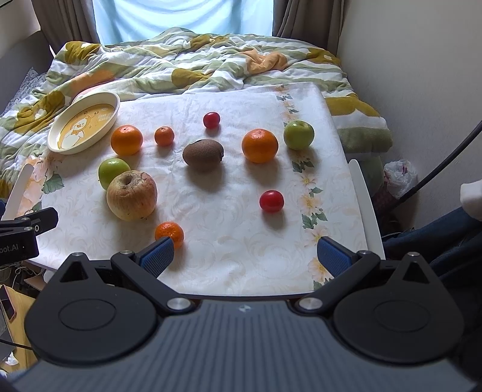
Prompt: If motion from the green apple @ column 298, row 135's position to the kiwi's position continued one more equal step, would it end up to the left or right of the kiwi?
Response: left

Prompt: In pixel coordinates, is x of the kiwi minus x of the green apple negative or positive?
Response: negative

Prompt: To move the yellow-patterned plate @ column 82, row 124 to the centre of the picture, should it be slid right or left?
Response: right

Prompt: If this picture were projected onto a screen, which side would the yellow-patterned plate @ column 82, row 124 be on for the audience in front: right or left?
Response: left

